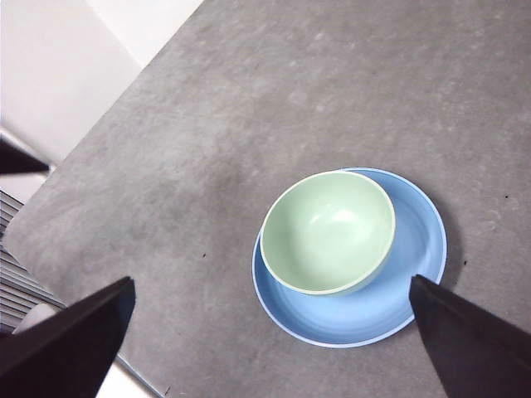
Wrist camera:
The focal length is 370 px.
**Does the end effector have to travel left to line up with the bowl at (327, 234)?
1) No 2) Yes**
1) No

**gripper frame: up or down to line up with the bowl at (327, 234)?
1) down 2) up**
1) down

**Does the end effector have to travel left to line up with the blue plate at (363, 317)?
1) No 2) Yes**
1) No

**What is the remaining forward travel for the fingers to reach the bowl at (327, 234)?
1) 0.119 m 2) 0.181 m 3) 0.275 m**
3) 0.275 m

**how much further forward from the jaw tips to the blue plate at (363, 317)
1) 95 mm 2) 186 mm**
2) 186 mm

